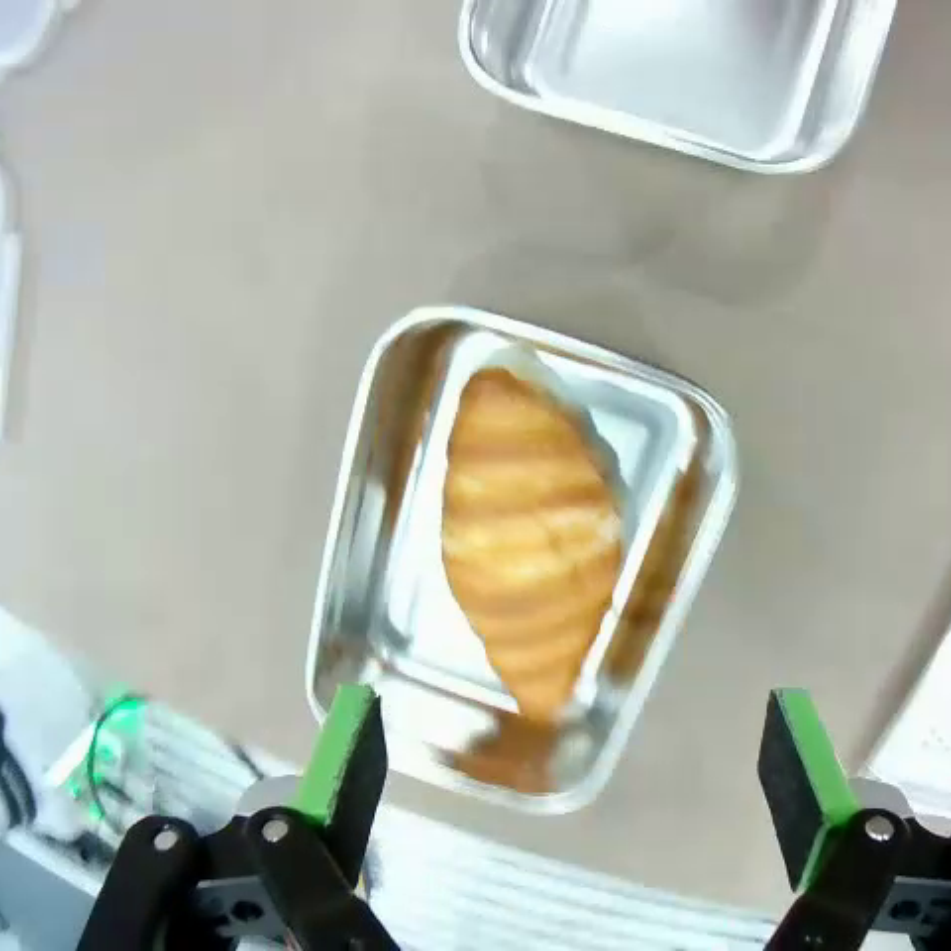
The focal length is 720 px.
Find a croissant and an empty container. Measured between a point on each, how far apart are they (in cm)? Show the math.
Croissant: pixel (528, 537), depth ≈ 25.5 cm
Empty container: pixel (670, 70), depth ≈ 23.2 cm
Difference across the image ≈ 17.9 cm
Depth difference = 25.5 - 23.2 = 2.3 cm
Total distance = √(difference across the image² + depth difference²) = √(17.9² + 2.3²) = 18.0 cm
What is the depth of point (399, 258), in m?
0.268
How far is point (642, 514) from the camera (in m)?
0.284
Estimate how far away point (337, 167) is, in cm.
25.7
